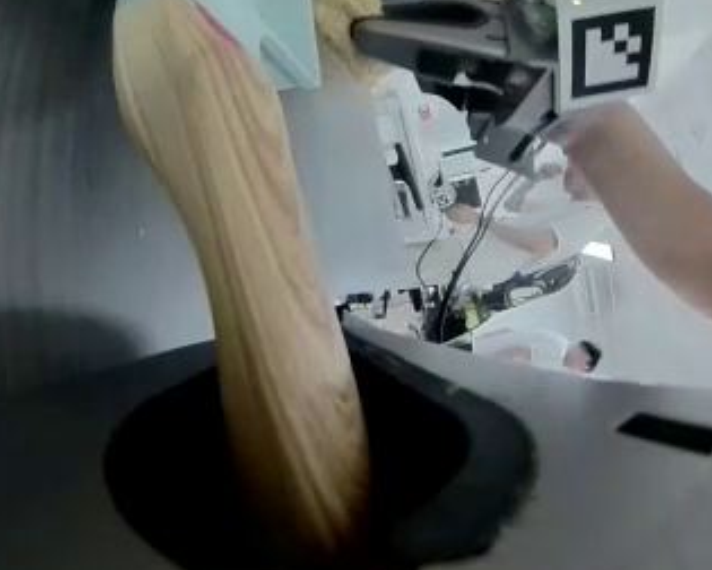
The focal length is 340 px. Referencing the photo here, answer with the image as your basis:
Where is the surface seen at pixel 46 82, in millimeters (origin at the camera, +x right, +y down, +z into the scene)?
(-71, -40, 49)

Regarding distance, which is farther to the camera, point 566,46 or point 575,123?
point 575,123

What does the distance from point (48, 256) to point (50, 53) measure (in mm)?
49

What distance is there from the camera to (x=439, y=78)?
0.607 ft

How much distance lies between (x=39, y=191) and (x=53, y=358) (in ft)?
0.13

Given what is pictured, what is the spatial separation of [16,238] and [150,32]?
2.09 inches

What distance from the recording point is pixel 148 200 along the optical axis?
0.276ft

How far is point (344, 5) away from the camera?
16.5 cm

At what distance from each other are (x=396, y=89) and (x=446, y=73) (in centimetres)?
118.2

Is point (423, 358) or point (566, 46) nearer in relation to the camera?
point (423, 358)

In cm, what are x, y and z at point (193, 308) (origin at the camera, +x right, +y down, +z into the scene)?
(-5.2, 1.0, 10.7)

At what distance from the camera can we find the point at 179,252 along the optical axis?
99 mm

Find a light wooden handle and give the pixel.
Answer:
(240, 265)

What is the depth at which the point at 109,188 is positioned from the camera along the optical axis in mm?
71

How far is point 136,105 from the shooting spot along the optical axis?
0.06 m

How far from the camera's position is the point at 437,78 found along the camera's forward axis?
0.608 ft

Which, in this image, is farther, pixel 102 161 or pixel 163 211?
pixel 163 211

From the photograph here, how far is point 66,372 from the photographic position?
0.07 m
